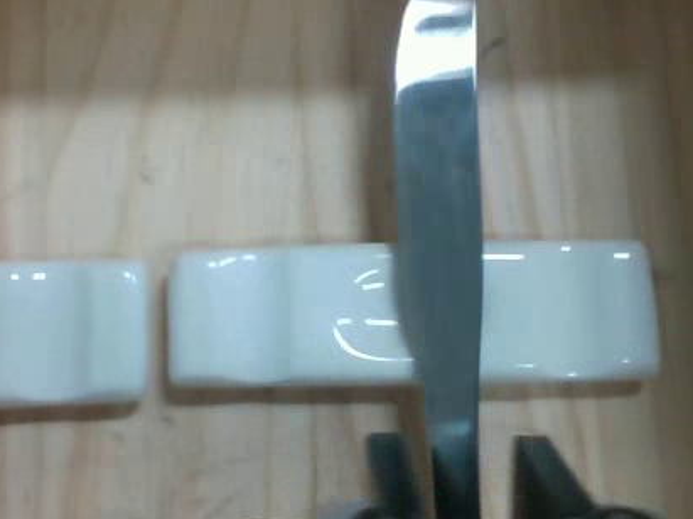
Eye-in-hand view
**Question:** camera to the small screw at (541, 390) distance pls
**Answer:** not in the image

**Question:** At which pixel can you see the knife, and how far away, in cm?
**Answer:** (439, 208), 24.5cm

